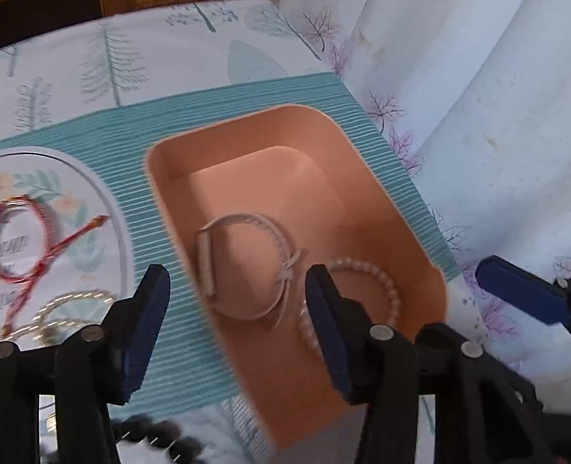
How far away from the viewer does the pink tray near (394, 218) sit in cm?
19.6
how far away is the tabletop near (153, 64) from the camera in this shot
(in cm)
25.0
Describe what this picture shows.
Dark gripper fingers are over an orange-pink tray holding bracelet-like loops, with more bands and loops lying to its left on a patterned cloth or surface.
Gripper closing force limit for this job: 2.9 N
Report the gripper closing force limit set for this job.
The gripper closing force limit is 2.9 N.
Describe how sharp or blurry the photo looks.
Somewhat soft and slightly blurry.
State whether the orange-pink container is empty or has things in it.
It has a couple of bracelet-like loops in it.
